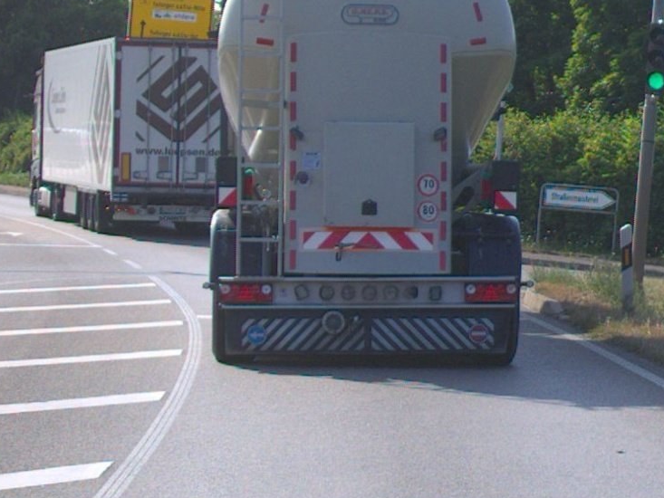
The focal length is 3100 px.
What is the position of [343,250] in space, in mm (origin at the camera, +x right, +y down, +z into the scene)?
(90, 10, 24701)

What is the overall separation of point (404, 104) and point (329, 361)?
92.0 inches

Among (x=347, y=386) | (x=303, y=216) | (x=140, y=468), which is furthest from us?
(x=303, y=216)

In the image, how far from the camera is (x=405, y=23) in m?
24.9

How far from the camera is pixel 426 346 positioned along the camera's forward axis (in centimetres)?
2466

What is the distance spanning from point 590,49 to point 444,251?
144 ft

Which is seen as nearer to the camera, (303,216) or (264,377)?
(264,377)

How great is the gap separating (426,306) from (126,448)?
23.9ft

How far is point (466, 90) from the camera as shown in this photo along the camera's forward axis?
2457 centimetres

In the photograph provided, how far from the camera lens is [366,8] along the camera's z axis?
2490 centimetres

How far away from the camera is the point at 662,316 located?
106 feet

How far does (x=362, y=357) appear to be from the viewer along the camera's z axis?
25.8 m

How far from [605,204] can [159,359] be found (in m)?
35.2

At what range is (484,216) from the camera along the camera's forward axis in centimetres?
2599

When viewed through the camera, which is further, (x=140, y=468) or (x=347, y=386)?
(x=347, y=386)

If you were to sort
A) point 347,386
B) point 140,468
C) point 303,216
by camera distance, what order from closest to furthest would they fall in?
point 140,468 < point 347,386 < point 303,216

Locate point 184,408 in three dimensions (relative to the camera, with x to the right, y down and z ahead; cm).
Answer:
(-97, 105, 2056)

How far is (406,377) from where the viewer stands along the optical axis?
23890 millimetres

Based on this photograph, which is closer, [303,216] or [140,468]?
[140,468]

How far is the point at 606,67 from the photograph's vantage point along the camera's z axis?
214 ft

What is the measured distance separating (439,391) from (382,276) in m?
4.34

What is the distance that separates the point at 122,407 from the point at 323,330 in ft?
14.7

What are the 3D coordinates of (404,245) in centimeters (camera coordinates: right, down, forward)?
(58, -3, 2463)
